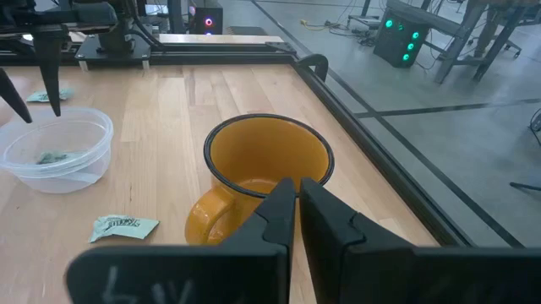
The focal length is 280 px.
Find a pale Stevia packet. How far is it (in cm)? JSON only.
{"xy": [119, 225], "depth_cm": 26.0}
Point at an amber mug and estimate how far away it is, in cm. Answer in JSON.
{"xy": [264, 148], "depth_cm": 28.8}
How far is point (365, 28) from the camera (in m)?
3.96
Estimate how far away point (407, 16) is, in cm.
309.7
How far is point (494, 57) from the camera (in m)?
3.15
